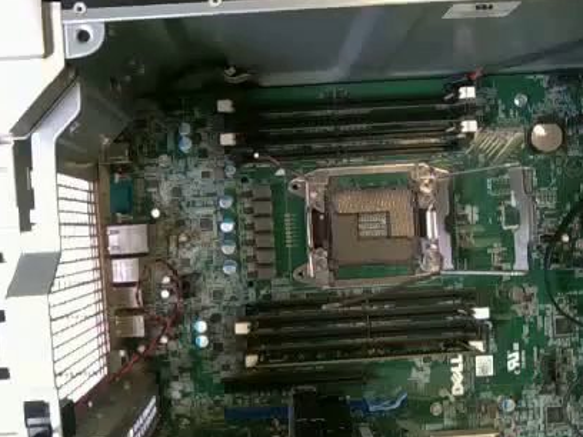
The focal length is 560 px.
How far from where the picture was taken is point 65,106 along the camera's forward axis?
22.2 cm

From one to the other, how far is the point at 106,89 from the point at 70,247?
78mm

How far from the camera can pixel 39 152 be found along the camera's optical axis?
22.1 centimetres

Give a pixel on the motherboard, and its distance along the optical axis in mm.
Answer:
(499, 374), 365 mm

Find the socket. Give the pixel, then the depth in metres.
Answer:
[369,227], 0.359 metres

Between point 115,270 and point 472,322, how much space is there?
0.727ft

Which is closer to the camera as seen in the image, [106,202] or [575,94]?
[106,202]

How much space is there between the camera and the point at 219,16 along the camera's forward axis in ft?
0.70

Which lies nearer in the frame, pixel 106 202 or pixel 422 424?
pixel 106 202

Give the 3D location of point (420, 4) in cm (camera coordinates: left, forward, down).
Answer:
(-4.8, 21.7, -8.0)

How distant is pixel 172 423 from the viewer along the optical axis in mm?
355

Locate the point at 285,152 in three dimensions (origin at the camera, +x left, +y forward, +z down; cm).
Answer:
(0.4, 36.0, -4.2)

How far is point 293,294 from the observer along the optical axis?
0.36 metres

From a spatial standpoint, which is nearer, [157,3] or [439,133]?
[157,3]

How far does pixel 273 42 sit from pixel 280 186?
11.2cm

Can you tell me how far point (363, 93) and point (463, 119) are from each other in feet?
0.21

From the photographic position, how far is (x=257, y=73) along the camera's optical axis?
343 millimetres

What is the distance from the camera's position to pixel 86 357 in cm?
27.6

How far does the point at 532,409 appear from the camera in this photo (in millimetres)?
365
